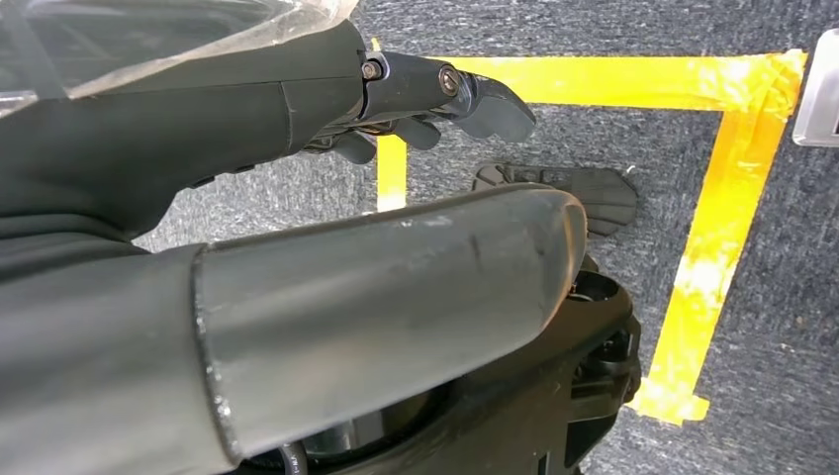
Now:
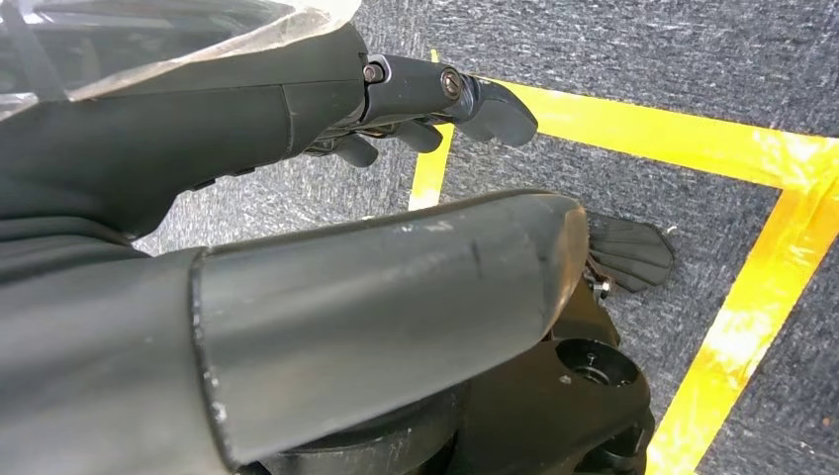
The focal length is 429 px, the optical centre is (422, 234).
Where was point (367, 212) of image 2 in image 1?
[338, 211]
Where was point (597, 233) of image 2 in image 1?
[562, 185]
